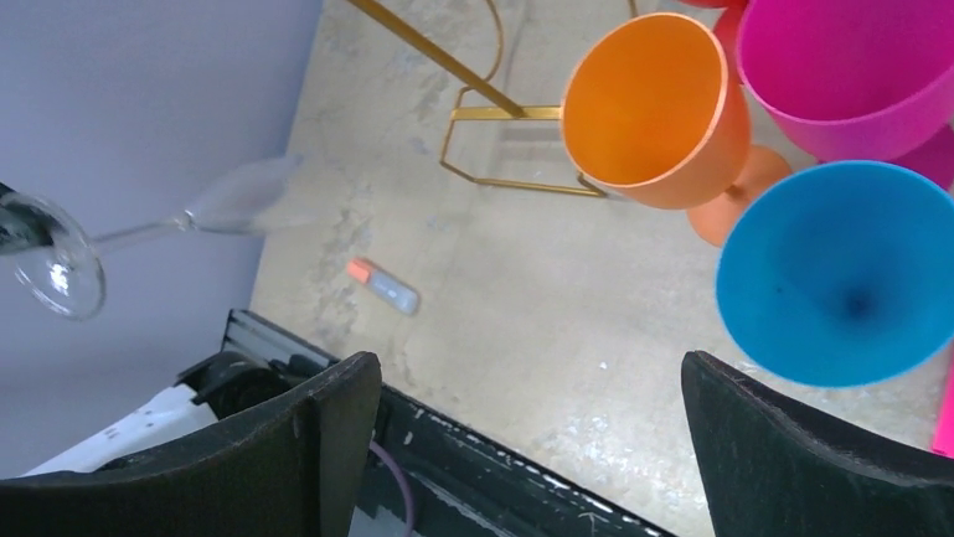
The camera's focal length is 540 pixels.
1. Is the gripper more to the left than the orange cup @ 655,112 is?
yes
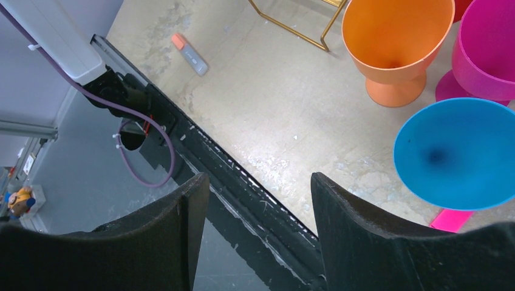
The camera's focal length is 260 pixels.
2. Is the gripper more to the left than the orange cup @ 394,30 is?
yes
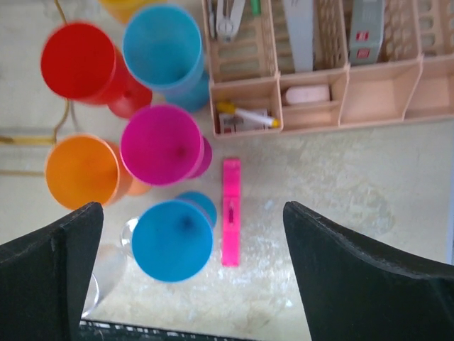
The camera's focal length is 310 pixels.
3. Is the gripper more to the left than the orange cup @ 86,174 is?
no
